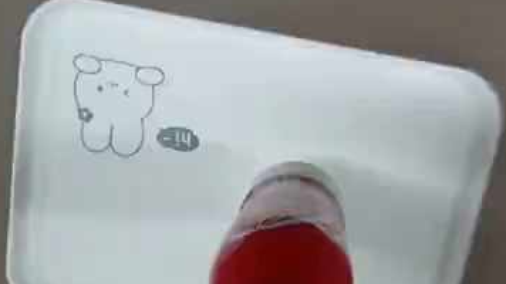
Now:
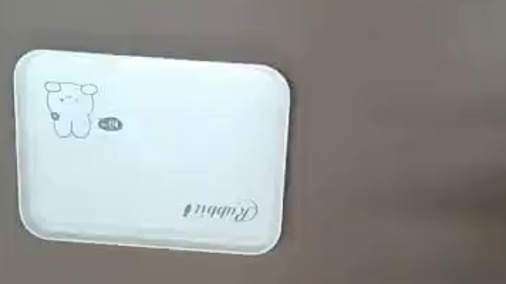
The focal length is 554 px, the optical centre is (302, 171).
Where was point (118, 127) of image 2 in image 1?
[190, 145]
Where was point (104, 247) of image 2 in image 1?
out of view
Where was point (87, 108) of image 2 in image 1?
[142, 108]
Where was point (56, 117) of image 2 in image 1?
[86, 116]
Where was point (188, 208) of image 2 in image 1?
out of view
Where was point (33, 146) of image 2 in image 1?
[40, 161]
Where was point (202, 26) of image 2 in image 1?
out of view
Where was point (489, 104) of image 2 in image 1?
out of view
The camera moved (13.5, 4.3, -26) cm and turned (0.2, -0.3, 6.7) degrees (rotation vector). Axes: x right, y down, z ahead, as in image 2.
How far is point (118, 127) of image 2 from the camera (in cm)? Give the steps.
Same point in image 1: (190, 145)
Lens distortion: small
Without the rotation = (190, 145) rotated by (-0.2, 0.3, -6.7) degrees = (191, 160)
Parallax in x = 191 - 118 = 73 px
Pixels from centre = 191 - 302 = -111 px
Depth = (focal length · move right - pixels from centre · move ahead) / parallax = (554 · 13.5 - (-111) · (-26)) / 73 = (7479 - 2886) / 73 = 4593 / 73 = 62.9 cm
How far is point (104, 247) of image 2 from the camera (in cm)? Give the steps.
Same point in image 1: out of view, so can't triangulate
Estimated depth ≈ 65.7 cm
